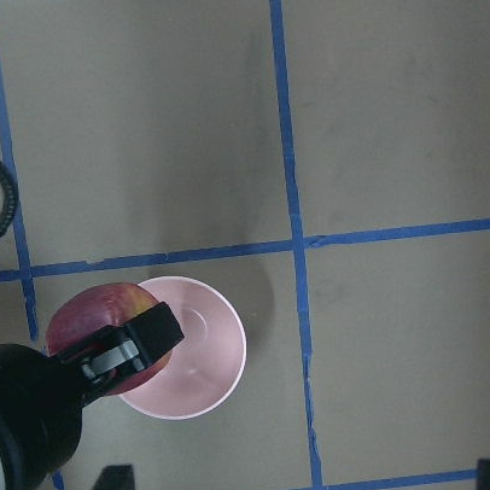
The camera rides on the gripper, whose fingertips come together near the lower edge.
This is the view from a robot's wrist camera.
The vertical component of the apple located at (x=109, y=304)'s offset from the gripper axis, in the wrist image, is 0.019 m up.
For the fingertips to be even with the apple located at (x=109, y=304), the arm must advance 0.189 m.
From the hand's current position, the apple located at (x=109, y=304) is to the left.
